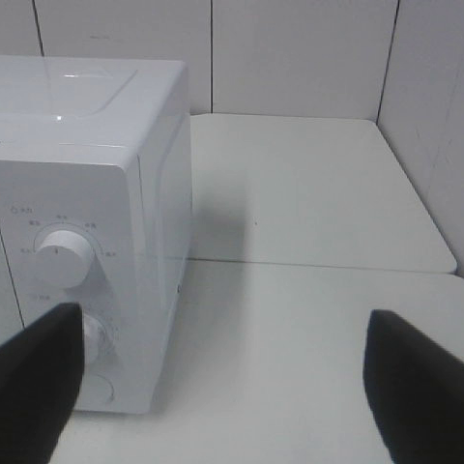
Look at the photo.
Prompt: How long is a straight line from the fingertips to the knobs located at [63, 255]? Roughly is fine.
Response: 0.23 metres.

